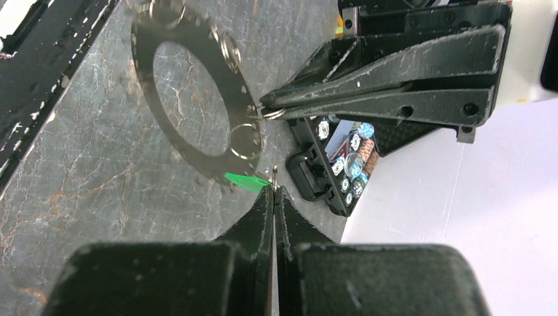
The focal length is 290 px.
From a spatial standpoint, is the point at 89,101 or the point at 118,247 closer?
the point at 118,247

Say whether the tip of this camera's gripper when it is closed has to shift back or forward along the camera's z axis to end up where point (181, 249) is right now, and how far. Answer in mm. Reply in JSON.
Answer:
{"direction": "back", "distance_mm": 116}

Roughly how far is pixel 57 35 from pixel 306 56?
0.42 m

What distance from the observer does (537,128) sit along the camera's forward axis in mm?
641

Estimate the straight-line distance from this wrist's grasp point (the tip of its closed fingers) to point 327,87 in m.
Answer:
0.06

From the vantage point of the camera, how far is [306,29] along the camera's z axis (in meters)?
0.58

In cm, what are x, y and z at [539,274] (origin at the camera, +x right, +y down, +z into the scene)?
(50.5, 22.2, 54.4)

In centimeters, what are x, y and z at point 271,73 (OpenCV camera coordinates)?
(-1.1, -15.7, 52.1)

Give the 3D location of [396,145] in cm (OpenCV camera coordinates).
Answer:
(33.0, -3.8, 78.8)

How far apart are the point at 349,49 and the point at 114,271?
0.591 feet

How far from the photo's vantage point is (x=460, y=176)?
697mm

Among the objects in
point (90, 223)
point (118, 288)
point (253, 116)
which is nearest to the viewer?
point (118, 288)

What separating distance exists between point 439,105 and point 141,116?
1.100 ft

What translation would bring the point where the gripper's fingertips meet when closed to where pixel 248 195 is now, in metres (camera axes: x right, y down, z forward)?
(-0.051, 0.050, 0.365)

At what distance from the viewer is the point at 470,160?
0.70 m

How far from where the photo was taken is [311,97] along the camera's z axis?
15.3 cm

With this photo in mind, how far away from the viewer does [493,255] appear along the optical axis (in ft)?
1.96

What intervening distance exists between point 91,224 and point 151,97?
6.75 inches

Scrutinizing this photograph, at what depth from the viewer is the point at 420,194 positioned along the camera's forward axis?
2.419ft

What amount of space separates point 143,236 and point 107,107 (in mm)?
172

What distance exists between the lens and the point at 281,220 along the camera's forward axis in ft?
0.32

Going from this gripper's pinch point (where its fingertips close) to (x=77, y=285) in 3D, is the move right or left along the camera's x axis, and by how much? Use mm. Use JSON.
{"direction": "left", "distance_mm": 20}

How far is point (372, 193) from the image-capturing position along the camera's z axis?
2.682 feet

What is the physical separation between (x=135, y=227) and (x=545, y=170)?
31.33 inches

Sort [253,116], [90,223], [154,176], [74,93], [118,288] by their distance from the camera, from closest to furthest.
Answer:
[118,288] < [74,93] < [90,223] < [154,176] < [253,116]

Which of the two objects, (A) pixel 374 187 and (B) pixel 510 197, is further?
(A) pixel 374 187

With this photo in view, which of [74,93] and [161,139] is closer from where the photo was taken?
[74,93]
